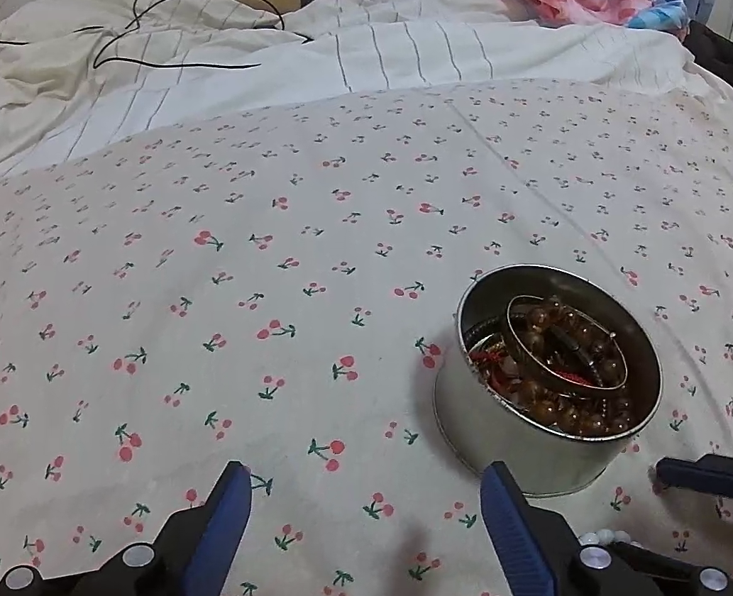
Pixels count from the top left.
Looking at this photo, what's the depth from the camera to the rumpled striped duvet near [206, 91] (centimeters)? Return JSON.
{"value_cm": 47.9}

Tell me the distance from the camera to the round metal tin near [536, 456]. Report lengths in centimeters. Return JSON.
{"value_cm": 14.7}

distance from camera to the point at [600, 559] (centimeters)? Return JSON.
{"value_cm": 6.6}

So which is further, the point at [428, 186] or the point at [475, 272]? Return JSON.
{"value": "point at [428, 186]"}

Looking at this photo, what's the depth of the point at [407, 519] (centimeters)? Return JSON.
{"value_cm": 15.5}

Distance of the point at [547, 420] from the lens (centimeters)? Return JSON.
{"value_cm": 16.3}

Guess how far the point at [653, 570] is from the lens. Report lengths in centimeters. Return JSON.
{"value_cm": 6.6}

